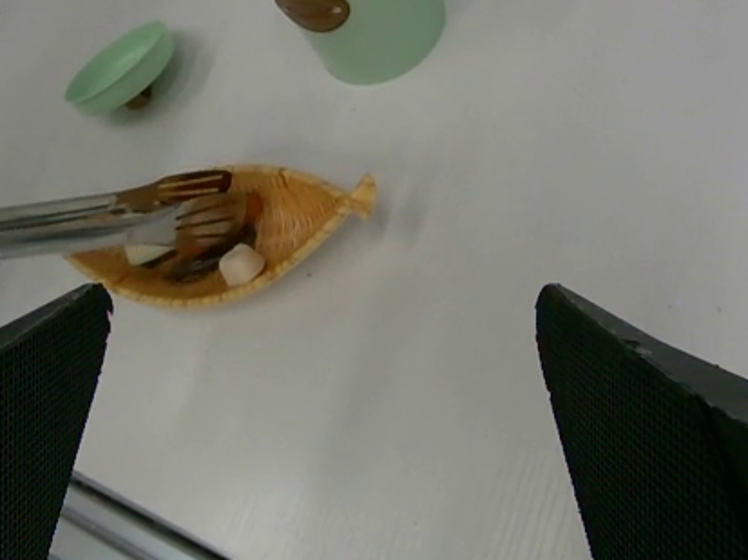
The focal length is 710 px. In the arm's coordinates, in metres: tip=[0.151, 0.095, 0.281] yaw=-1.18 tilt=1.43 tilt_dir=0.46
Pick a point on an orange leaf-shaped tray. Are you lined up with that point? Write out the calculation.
Orange leaf-shaped tray: pixel (305, 207)
Going straight down, the gripper lands at: (545, 484)
Gap right in the picture ~ -0.132 m
Gap up in the picture ~ 0.184 m
Picture right, in the arm's axes = (cos(yaw), sin(yaw)) = (cos(-1.18), sin(-1.18)) = (0.381, -0.925)
Picture up, in the arm's axes = (-sin(yaw), cos(yaw)) = (0.925, 0.381)
Move = gap right * picture right + gap up * picture up = -0.132 * (0.381, -0.925) + 0.184 * (0.925, 0.381) = (0.120, 0.192) m
New position = tip + move = (0.151, 0.095) + (0.120, 0.192) = (0.271, 0.287) m
Distance to move = sqrt(0.120**2 + 0.192**2) = 0.226 m
Lined up (within 0.02 m)? 0.226 >= 0.02, so no
